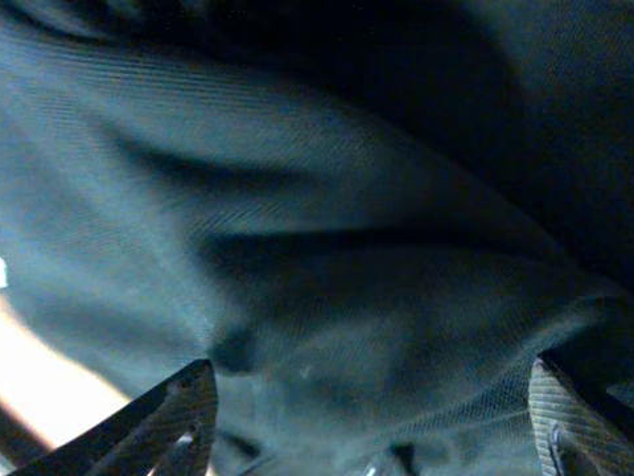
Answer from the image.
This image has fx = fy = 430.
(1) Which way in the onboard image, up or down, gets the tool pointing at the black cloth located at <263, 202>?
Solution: Up
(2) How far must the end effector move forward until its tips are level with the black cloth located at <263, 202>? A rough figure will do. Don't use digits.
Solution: Three centimetres
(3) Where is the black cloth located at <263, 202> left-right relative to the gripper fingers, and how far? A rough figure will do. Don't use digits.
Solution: Left by three centimetres
